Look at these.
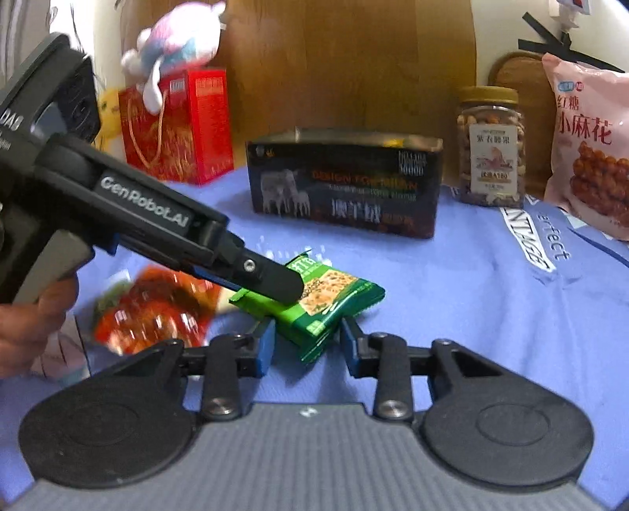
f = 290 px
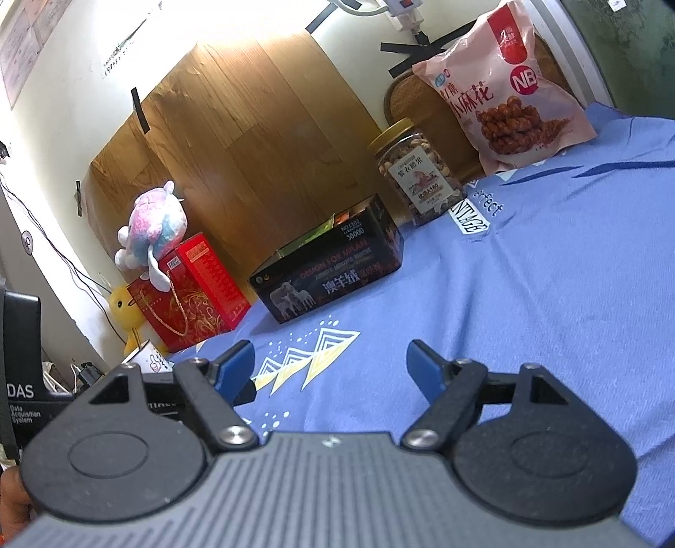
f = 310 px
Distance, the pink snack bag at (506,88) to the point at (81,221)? A string stretched from the pink snack bag at (506,88) to the point at (81,221) would measure 1033 mm.
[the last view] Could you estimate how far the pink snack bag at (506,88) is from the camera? In camera coordinates, the pink snack bag at (506,88) has a depth of 321 mm.
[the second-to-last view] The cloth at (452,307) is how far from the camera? In camera coordinates, the cloth at (452,307) has a depth of 171 mm.
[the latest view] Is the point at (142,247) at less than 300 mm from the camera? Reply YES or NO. NO.
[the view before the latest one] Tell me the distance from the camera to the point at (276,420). The point at (276,420) is at a depth of 53 mm.
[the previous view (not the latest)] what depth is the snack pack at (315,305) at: Seen from the camera, the snack pack at (315,305) lies at a depth of 138 mm.
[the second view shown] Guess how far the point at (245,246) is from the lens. In camera coordinates, the point at (245,246) has a depth of 647 mm.
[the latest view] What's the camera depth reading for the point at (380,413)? The camera sees the point at (380,413) at a depth of 193 mm.
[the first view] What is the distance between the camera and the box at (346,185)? The picture puts the box at (346,185) at a depth of 265 mm.
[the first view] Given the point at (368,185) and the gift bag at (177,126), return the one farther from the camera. When the point at (368,185) and the gift bag at (177,126) are compared by camera distance, the farther is the gift bag at (177,126).
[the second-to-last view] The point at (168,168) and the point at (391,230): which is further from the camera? Comparing the point at (168,168) with the point at (391,230), the object at greater depth is the point at (168,168).
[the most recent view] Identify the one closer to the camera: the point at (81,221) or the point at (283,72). Of the two, the point at (81,221) and the point at (283,72), the one nearest the camera is the point at (283,72).
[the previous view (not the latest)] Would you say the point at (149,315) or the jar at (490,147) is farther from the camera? From the camera's viewpoint, the farther of the point at (149,315) and the jar at (490,147) is the jar at (490,147).
